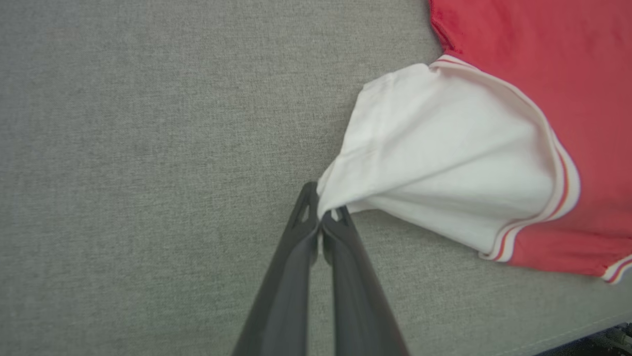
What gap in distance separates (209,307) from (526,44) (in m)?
0.269

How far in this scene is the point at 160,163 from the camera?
12.6cm

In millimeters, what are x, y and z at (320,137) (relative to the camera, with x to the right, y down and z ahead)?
(3, -23, 141)

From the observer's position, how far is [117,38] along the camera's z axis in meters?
0.139

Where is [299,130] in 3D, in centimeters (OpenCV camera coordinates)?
(-0.9, -2.6, 14.1)

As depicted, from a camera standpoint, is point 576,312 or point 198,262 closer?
point 198,262

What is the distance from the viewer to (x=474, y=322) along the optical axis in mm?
135

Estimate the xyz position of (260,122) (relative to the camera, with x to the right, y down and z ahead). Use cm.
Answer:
(-3.0, -3.0, 13.8)

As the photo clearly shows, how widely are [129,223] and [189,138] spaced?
50 millimetres

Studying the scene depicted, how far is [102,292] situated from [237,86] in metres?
0.122

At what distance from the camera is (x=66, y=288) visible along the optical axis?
0.108m

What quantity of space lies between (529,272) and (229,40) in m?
0.229

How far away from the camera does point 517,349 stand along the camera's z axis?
139mm

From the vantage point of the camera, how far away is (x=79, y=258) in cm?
11.2

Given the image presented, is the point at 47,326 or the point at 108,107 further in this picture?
the point at 108,107

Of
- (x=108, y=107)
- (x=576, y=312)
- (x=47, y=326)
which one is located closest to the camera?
(x=47, y=326)

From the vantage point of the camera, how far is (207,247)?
122 millimetres

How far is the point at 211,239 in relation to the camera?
12.3cm

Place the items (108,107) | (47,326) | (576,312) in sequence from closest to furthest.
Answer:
(47,326) < (108,107) < (576,312)

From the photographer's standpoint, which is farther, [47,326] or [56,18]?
[56,18]

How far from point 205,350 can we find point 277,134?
0.111 metres

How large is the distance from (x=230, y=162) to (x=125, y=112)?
63mm

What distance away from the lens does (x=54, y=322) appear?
0.105 m
